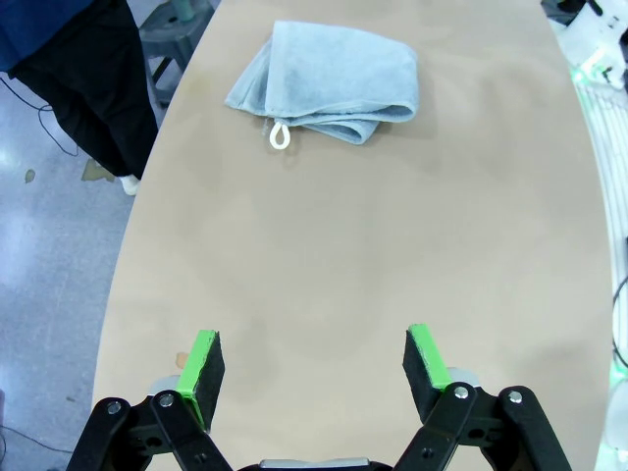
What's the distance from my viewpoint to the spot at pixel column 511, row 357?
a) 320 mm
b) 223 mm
a
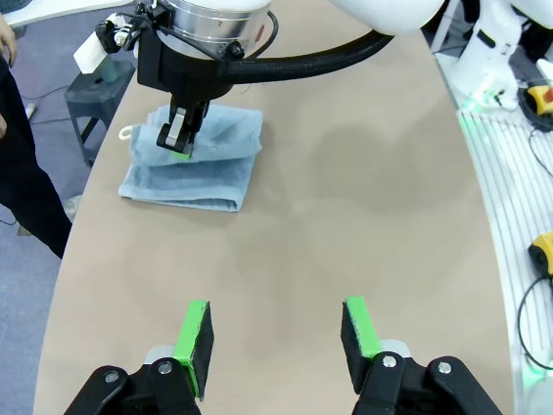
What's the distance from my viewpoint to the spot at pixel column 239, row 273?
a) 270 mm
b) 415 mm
b
